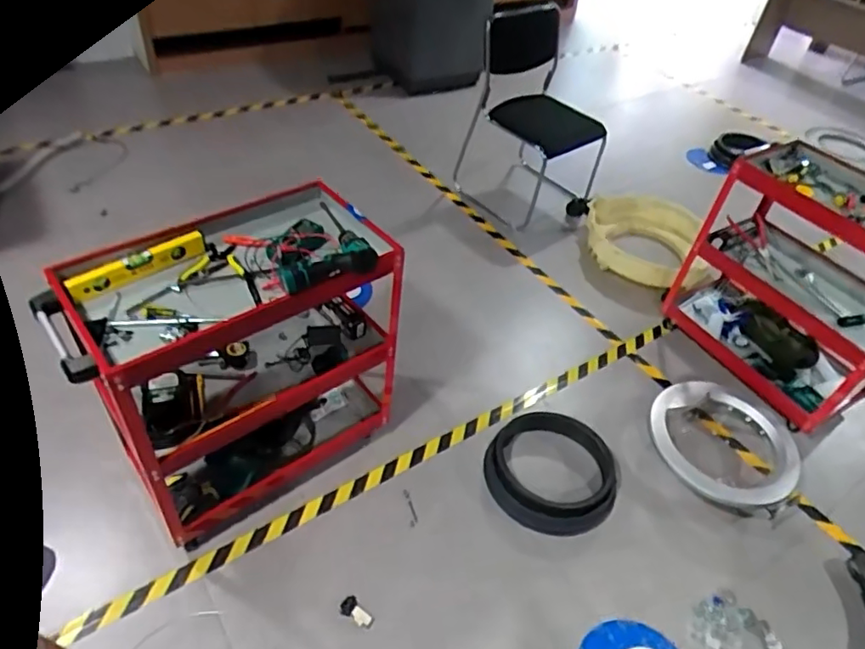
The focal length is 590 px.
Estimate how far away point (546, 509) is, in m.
1.711
